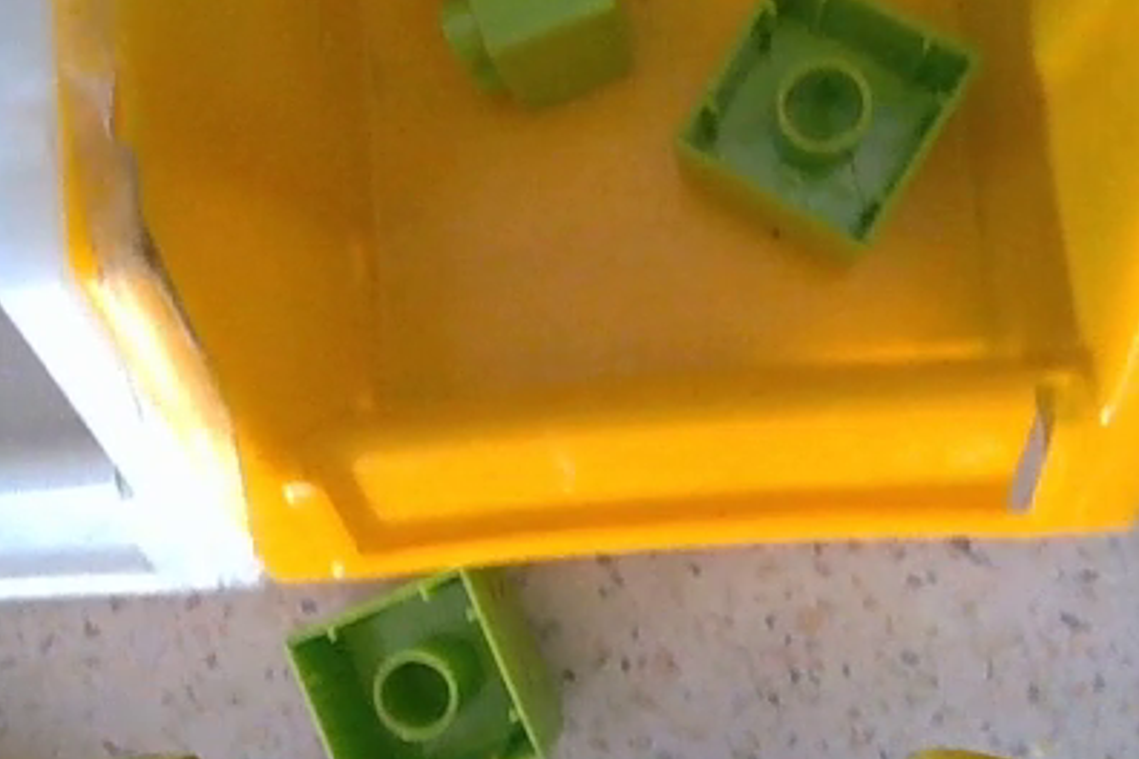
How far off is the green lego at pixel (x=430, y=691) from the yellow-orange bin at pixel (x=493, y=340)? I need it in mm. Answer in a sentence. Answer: The 3D distance between the yellow-orange bin at pixel (x=493, y=340) and the green lego at pixel (x=430, y=691) comes to 57 millimetres.
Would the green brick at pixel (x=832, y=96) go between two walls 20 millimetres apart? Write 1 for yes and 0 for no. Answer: 0
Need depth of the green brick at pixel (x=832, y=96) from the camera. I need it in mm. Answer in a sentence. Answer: The depth of the green brick at pixel (x=832, y=96) is 165 millimetres.
